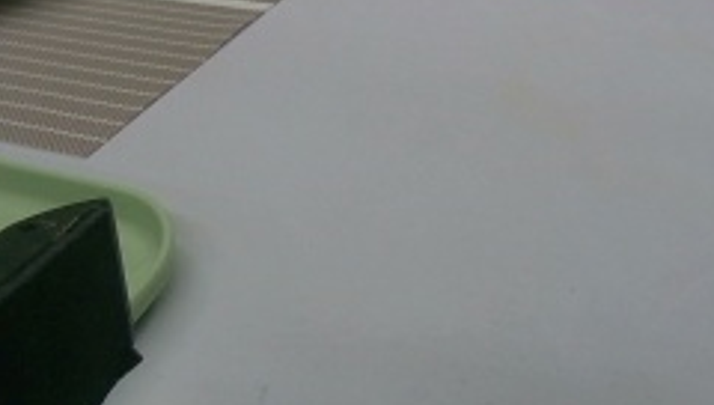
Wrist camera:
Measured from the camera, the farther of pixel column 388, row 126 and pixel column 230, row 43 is pixel column 230, row 43.
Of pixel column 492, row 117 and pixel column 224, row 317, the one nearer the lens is pixel column 224, row 317.
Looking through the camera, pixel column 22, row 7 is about 38.9 cm away.
